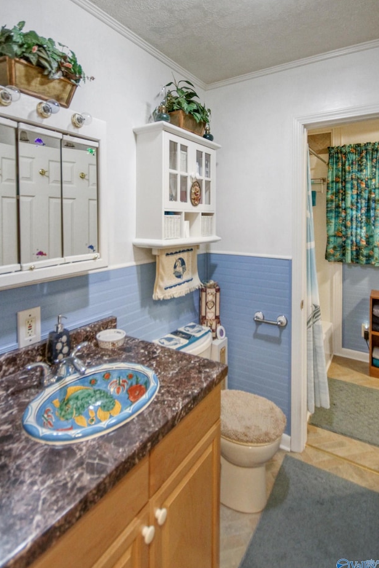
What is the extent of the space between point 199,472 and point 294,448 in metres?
1.23

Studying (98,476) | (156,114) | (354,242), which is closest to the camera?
(98,476)

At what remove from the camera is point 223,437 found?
62.4 inches

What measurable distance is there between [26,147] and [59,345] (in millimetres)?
675

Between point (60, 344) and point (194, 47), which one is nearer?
point (60, 344)

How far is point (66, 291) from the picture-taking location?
133cm

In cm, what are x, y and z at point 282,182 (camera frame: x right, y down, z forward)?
(56, -61, 196)

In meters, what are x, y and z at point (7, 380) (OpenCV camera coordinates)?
(-0.59, 0.31, 1.07)

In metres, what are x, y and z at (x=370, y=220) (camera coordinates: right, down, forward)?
(1.66, -0.58, 3.00)

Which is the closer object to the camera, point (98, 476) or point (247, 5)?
point (98, 476)

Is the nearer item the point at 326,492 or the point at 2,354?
the point at 2,354

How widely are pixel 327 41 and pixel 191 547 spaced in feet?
7.38

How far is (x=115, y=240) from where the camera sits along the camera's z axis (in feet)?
5.12

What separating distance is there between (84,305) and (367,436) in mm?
2029

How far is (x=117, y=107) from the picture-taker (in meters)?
1.51

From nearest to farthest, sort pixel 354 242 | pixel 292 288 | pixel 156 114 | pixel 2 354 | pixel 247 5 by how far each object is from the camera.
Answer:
pixel 2 354, pixel 247 5, pixel 156 114, pixel 292 288, pixel 354 242

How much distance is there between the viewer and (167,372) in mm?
1148

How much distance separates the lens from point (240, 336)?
2231mm

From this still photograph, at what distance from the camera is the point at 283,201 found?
197cm

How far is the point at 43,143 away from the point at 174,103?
0.81m

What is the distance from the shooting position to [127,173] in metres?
1.58

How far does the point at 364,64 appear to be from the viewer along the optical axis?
168cm

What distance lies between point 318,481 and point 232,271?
4.31ft
